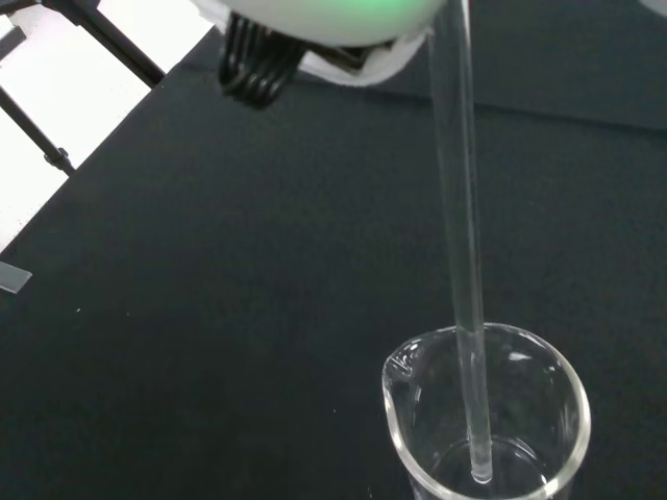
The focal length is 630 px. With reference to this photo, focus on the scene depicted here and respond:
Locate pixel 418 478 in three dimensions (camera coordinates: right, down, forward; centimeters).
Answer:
(2.7, 7.5, 21.0)

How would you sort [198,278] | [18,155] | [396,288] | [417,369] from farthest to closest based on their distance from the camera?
[18,155] > [198,278] > [396,288] > [417,369]

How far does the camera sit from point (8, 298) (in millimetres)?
442

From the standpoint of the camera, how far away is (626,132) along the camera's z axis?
423 mm

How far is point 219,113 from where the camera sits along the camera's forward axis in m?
0.527

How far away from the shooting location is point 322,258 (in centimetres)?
40.9

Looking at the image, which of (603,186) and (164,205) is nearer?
(603,186)

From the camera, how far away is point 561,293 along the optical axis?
14.11 inches

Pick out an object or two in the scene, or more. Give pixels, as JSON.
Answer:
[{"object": "beaker", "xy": [488, 417]}, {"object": "rod", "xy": [463, 260]}]

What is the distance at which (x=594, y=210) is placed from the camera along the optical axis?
389 millimetres

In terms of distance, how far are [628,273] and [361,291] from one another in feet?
0.496

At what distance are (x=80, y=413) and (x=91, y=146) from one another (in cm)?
159.6

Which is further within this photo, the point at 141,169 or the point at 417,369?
the point at 141,169

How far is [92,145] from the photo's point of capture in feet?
5.984

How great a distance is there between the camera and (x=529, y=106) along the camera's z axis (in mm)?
458

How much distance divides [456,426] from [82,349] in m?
0.240

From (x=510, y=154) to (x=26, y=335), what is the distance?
0.341 meters

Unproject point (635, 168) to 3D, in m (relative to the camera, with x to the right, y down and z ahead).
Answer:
(0.188, -0.052, 0.404)
